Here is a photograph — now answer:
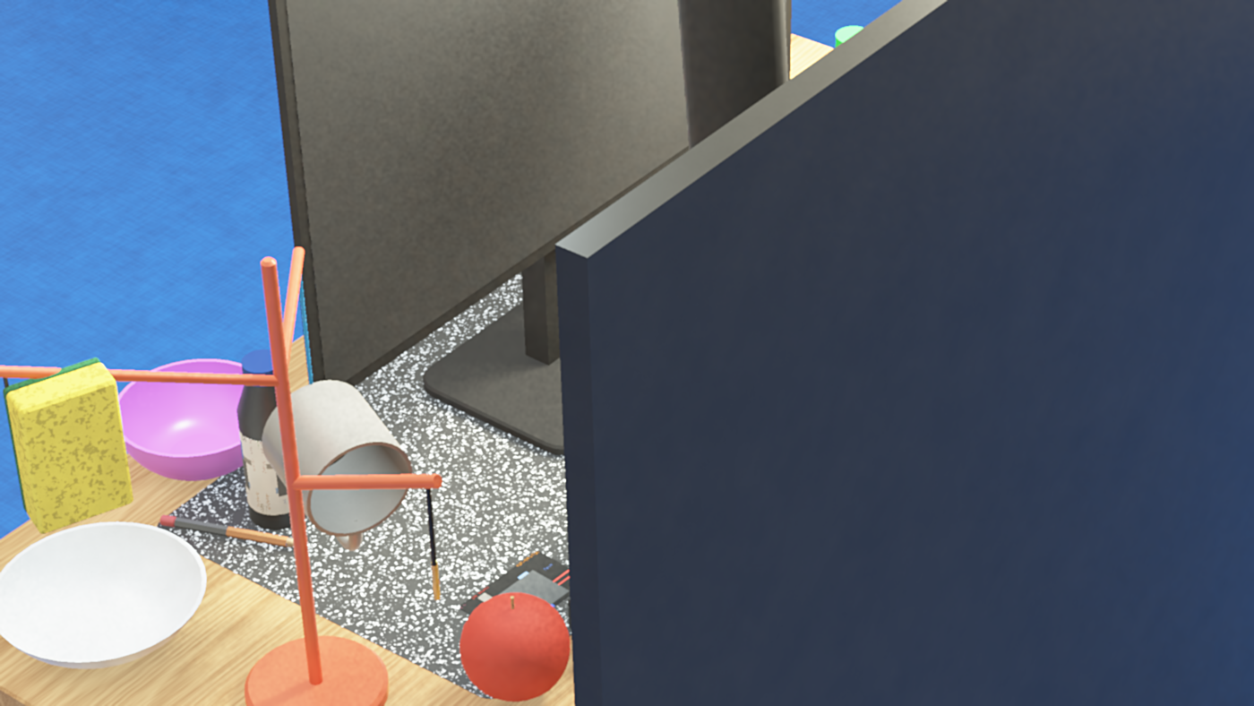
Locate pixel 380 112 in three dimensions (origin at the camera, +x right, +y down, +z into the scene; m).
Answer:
(-0.175, -0.170, 1.947)

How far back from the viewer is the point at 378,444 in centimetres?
191.3

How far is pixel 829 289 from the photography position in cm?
153.8

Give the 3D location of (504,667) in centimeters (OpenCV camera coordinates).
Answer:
(-8.4, 21.7, 190.0)

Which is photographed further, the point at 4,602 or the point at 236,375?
the point at 4,602

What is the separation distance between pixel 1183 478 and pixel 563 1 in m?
0.60

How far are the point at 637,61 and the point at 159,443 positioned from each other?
0.49 m

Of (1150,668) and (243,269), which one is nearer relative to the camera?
(1150,668)

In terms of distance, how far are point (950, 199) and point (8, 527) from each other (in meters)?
1.93

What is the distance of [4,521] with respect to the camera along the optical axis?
3294 millimetres

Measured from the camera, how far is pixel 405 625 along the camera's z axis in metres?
2.01

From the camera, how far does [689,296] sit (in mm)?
1416

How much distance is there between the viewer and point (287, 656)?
1968 mm

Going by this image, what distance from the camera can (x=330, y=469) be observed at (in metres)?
2.00

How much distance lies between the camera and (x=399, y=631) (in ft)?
6.59

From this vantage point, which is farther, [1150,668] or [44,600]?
[1150,668]

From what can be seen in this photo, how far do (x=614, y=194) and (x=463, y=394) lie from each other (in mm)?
202

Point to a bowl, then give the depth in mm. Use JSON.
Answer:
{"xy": [99, 594], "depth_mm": 2043}

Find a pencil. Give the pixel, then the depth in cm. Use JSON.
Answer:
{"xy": [226, 531], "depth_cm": 209.6}
